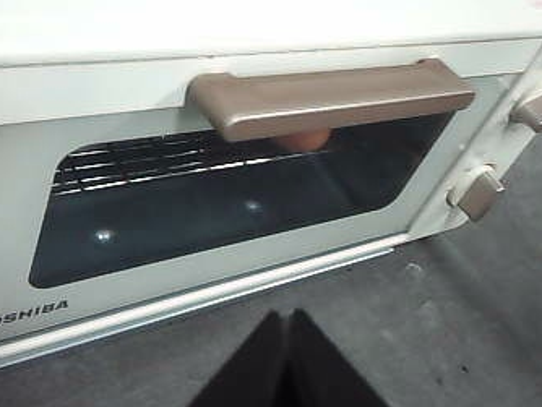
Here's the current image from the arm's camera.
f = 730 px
- For this image, determine the depth of the spot at (x=471, y=149). Use meters.
- 0.442 metres
- From this vantage point, how far off is the spot at (x=486, y=307)? Use meters.
- 0.525 metres
- So how far away from us is the spot at (x=64, y=72) in this picture? Use meters.
- 0.231 metres
- Please give distance of the spot at (x=471, y=149) from the spot at (x=486, y=307). Use meters.
- 0.138 metres
- For this photo, is the spot at (x=141, y=13) or the spot at (x=107, y=284) closer to the camera?
- the spot at (x=141, y=13)
- In this picture, how far from the camera is the spot at (x=7, y=49)? Use meters.
- 0.217 metres
- Find the distance between the spot at (x=464, y=235) and the spot at (x=7, y=49). Use meters.
- 0.431 metres
